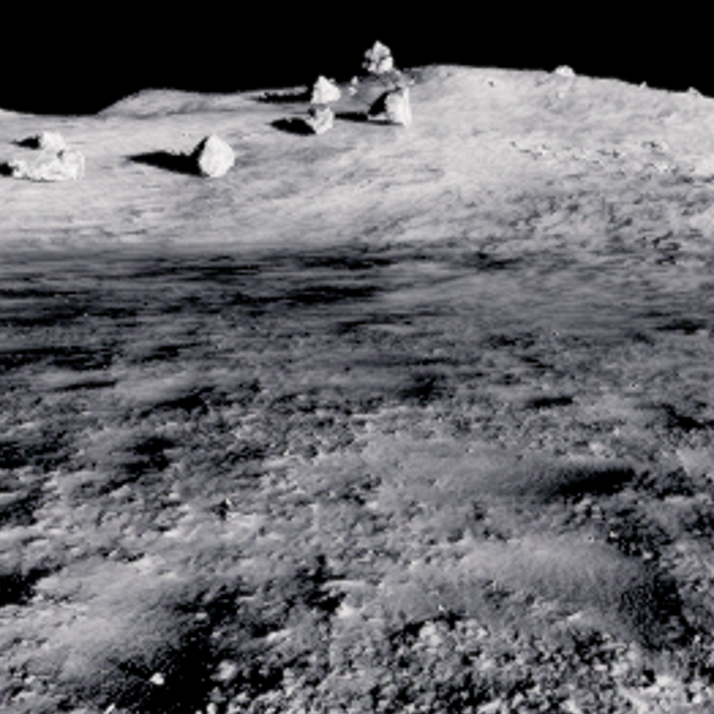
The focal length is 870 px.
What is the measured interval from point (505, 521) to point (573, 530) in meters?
0.35

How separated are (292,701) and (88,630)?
2.83 ft

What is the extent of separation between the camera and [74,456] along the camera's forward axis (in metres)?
5.30

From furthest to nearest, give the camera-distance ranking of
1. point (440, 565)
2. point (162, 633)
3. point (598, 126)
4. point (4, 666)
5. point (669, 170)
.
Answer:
point (598, 126), point (669, 170), point (440, 565), point (162, 633), point (4, 666)

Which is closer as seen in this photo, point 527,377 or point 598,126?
point 527,377

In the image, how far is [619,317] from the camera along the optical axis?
15.4 meters

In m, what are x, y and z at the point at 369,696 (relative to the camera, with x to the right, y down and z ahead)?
(0.02, 1.18, 3.13)

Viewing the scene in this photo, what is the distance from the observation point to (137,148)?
50.8 metres

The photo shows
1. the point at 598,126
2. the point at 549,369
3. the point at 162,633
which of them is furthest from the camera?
the point at 598,126

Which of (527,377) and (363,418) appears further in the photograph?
(527,377)

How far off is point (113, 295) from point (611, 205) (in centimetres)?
3298

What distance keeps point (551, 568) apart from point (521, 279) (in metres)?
18.6

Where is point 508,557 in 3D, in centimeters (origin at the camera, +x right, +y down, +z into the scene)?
(70, 98, 450)

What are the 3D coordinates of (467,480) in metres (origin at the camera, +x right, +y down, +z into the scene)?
(0.63, 0.76, 5.63)

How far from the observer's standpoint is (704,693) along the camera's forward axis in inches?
137

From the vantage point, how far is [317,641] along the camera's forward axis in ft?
11.3

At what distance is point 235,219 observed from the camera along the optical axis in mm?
38939

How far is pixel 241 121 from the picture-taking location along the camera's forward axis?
58724mm

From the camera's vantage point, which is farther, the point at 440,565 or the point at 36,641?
the point at 440,565

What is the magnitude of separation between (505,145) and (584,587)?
187ft

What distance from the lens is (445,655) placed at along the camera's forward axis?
11.4 ft

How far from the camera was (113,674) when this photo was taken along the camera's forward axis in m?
3.02

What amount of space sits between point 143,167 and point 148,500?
44656 mm
